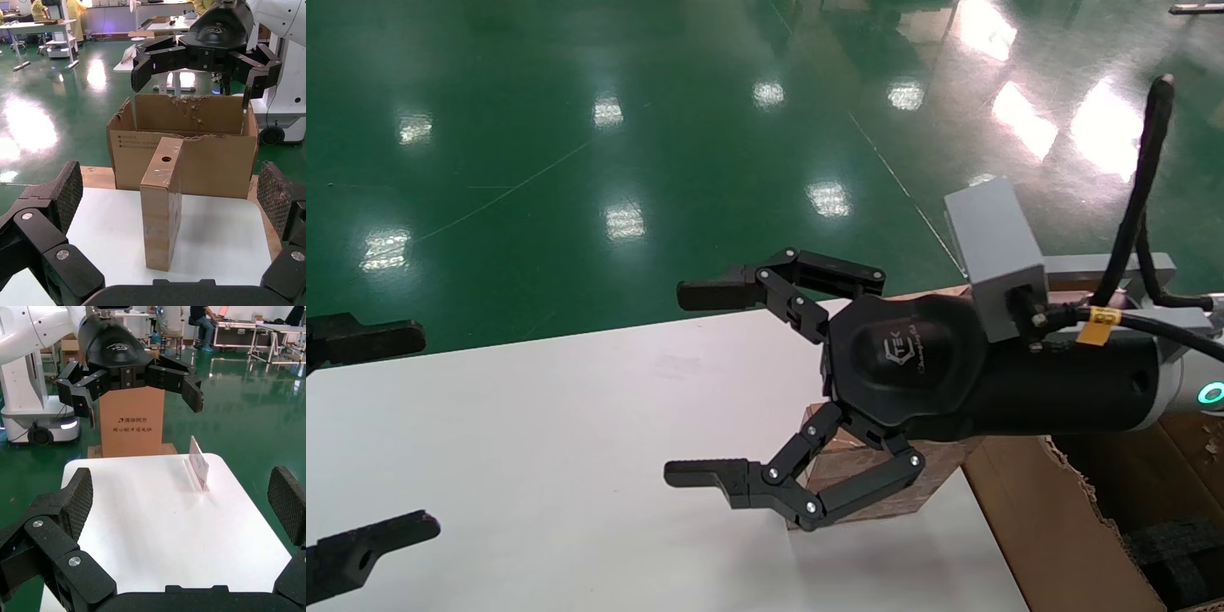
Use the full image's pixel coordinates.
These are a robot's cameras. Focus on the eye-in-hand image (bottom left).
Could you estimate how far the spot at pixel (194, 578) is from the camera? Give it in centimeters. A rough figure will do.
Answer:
57 cm
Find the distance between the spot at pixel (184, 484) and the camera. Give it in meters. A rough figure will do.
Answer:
0.83 m
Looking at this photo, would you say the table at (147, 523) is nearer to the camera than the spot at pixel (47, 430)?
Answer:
Yes
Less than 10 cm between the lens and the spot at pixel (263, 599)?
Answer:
Yes
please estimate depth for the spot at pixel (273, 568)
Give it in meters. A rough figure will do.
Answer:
0.58 m
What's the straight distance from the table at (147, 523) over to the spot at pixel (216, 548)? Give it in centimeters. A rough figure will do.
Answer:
18 cm
